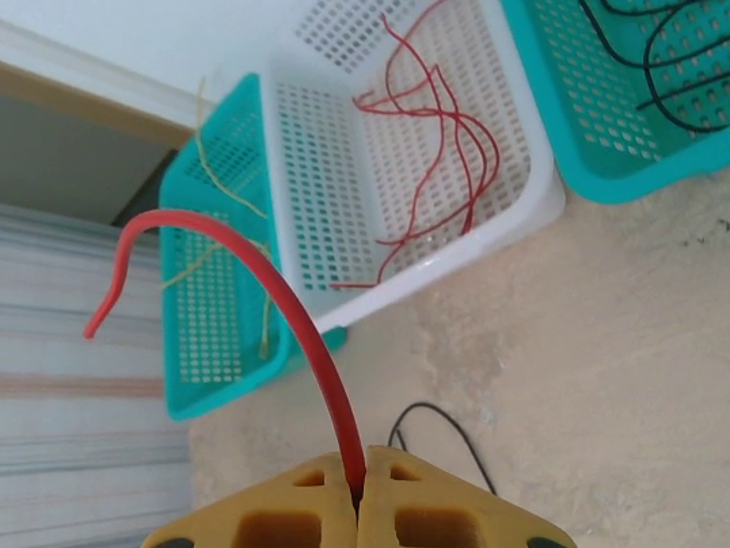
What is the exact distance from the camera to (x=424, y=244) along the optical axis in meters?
0.50

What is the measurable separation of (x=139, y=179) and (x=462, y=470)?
3.17 m

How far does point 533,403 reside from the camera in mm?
405

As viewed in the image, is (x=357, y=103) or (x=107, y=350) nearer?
(x=357, y=103)

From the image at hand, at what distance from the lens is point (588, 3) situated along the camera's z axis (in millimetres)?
398

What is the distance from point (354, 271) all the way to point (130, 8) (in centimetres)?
40.4

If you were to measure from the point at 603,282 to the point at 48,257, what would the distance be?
31.95 inches

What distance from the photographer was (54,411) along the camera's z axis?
0.76 metres

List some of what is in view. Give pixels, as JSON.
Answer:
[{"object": "red cable", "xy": [305, 328]}]

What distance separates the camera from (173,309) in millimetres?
682

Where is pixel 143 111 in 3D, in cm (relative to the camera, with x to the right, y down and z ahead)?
(-31.6, -23.1, 75.8)

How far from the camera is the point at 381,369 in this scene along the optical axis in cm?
52.8

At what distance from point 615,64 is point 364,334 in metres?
0.33

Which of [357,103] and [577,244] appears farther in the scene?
[357,103]

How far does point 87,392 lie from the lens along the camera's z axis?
800mm

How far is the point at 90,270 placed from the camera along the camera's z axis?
875 millimetres

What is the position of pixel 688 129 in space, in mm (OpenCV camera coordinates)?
(206, -92, 342)

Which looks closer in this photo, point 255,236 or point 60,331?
point 255,236
